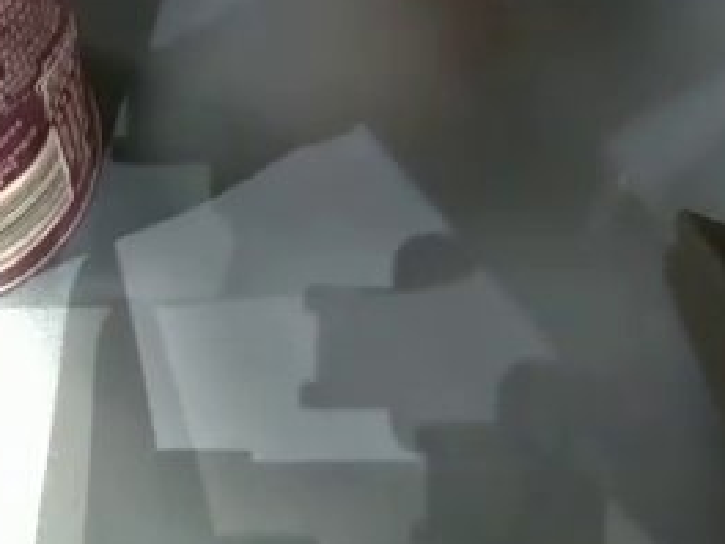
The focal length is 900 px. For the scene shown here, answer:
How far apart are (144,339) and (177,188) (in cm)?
3.1

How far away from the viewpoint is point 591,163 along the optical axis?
0.644 feet

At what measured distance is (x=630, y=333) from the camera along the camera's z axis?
0.188 m

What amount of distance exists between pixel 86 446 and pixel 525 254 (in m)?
0.094

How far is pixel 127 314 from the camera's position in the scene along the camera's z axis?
167 millimetres

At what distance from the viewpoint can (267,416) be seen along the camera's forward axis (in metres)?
0.168

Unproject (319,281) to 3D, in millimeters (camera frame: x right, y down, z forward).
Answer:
(-9, 2, 177)

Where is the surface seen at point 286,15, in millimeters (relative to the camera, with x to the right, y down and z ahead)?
(-16, -55, 191)

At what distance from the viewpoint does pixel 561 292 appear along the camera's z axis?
0.615 feet

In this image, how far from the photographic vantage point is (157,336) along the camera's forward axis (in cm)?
16.7

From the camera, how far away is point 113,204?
17.2 cm

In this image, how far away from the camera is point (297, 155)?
18.3 centimetres

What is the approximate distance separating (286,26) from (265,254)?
5.1cm

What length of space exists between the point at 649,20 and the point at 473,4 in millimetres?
41

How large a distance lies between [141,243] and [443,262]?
6.0 cm

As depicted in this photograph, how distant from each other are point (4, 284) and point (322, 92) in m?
0.075

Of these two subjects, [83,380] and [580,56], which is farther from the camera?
[580,56]

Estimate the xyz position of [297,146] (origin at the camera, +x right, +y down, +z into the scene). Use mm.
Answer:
(-13, -26, 183)

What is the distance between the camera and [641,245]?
0.637 ft
